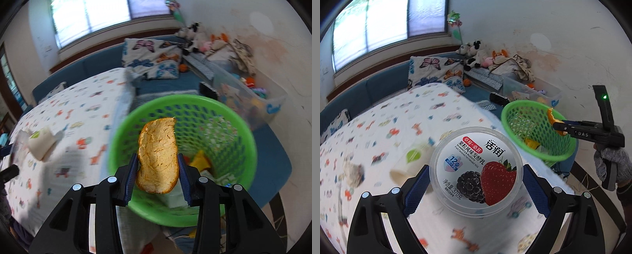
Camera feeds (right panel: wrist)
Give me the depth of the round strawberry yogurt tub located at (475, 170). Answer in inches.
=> 4.1in.
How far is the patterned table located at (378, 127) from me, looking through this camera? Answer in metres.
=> 0.301m.
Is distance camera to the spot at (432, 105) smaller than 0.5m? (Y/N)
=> Y.
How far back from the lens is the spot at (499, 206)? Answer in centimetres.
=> 9.1cm.
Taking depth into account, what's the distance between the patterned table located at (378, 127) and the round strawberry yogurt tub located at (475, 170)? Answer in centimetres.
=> 37.8cm.
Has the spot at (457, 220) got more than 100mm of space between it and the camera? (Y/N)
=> Y.
